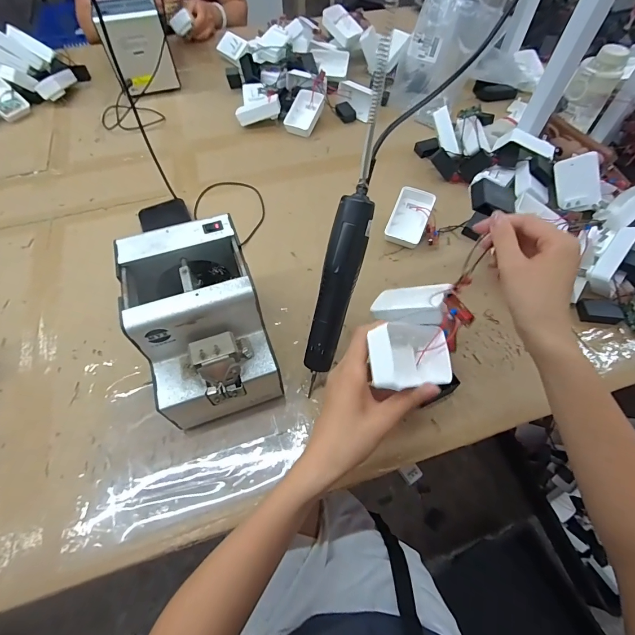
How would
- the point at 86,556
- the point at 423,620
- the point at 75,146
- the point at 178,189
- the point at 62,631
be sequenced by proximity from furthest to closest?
the point at 62,631
the point at 75,146
the point at 178,189
the point at 423,620
the point at 86,556

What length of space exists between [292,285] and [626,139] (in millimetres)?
712

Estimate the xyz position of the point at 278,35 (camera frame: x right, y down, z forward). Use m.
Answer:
(-0.086, -0.626, 0.774)

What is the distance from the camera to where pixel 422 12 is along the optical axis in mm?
677

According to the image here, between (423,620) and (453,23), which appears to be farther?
(453,23)

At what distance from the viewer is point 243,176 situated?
2.163 ft

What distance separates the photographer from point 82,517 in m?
0.360

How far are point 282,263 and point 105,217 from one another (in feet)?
1.036

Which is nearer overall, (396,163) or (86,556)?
(86,556)

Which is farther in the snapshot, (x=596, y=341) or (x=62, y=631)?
(x=62, y=631)

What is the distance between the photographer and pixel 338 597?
465 mm

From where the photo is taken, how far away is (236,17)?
107.7cm

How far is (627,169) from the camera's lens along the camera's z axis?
64.8 cm

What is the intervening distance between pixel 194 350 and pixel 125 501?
0.593 feet

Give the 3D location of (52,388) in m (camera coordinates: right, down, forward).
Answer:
(-0.329, 0.088, 0.432)

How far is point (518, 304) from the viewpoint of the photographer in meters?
0.320

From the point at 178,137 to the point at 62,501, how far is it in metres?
0.673

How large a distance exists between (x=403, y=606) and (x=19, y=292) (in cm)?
67.7

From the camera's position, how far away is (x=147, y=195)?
61.6 cm

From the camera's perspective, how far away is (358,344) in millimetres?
318

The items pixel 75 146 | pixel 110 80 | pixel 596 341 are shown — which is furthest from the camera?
pixel 110 80

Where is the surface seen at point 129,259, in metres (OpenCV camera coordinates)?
(-0.194, -0.060, 0.360)

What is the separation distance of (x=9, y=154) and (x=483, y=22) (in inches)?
37.87
